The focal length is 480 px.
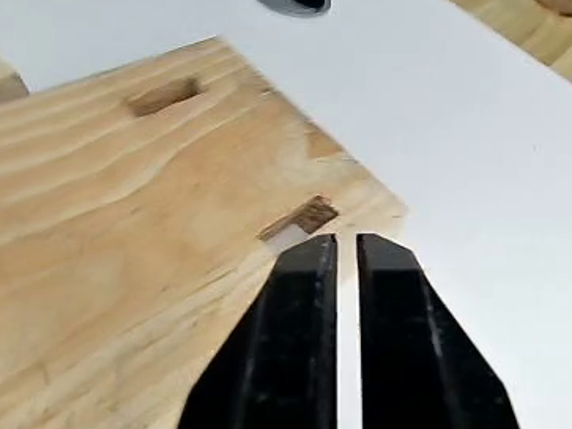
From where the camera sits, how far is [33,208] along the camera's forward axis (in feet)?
0.563

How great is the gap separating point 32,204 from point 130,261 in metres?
0.039

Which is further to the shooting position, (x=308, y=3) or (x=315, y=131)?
(x=308, y=3)

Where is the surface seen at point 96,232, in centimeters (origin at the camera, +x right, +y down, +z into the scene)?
(-6.3, 0.6, 17.0)

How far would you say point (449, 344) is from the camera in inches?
2.50

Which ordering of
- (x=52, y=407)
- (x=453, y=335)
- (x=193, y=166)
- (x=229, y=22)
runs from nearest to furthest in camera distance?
1. (x=453, y=335)
2. (x=52, y=407)
3. (x=193, y=166)
4. (x=229, y=22)

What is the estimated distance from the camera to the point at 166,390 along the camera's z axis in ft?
0.475

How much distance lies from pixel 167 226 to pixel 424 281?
0.119 metres

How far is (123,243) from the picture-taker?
0.169 metres

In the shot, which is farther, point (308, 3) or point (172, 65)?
point (308, 3)

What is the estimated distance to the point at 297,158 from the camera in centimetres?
20.8

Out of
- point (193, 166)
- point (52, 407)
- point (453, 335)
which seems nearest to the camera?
point (453, 335)

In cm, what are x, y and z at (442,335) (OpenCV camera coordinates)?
(2.2, 1.7, 6.5)

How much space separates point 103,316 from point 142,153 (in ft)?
0.223

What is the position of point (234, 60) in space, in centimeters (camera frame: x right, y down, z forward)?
(-2.4, -7.4, 23.8)

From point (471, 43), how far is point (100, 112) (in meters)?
0.306

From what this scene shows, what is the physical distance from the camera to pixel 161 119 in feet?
0.678

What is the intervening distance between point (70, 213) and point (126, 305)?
0.040 meters

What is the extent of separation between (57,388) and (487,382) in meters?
0.123

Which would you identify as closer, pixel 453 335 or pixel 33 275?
pixel 453 335

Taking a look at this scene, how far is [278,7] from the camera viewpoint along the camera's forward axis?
13.95 inches

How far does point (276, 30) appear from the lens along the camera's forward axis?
0.337m

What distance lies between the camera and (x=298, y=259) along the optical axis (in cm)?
8.6
